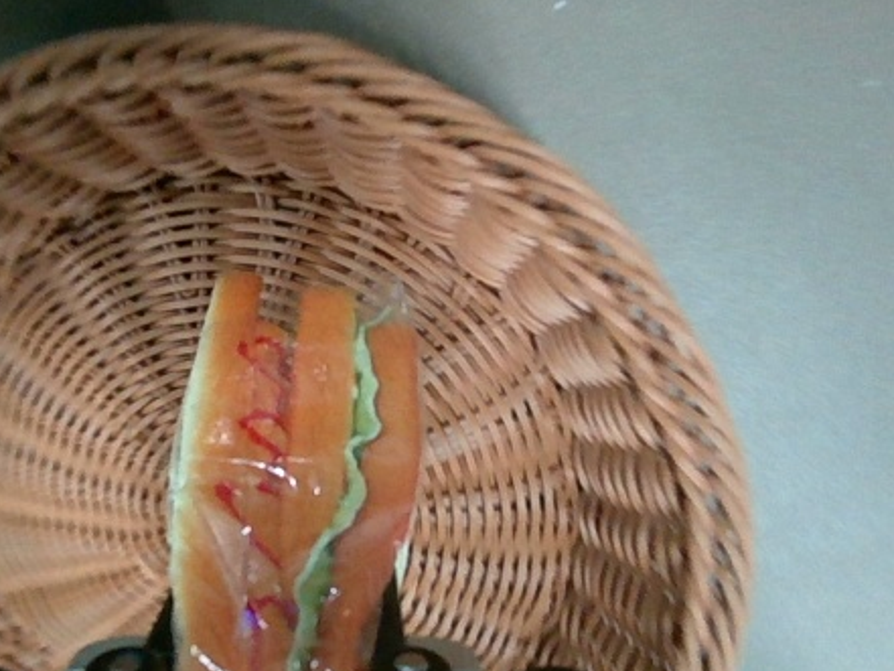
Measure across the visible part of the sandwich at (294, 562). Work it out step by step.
True size ≈ 3.6 cm
Edge pixels: (171, 545), (390, 576)
Size in pixels = √((390 − 171)² + (576 − 545)²) = 221 px
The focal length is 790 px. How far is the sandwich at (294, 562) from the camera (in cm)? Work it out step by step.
Depth = focal length × true size / size in pixels = 790 × 3.6 / 221 = 12.9 cm
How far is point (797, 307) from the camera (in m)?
0.237
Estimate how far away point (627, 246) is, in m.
0.186
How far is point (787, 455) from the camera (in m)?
0.248
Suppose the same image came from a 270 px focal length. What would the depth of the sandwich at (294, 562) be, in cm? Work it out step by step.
Depth = focal length × true size / size in pixels = 270 × 3.6 / 221 = 4.4 cm
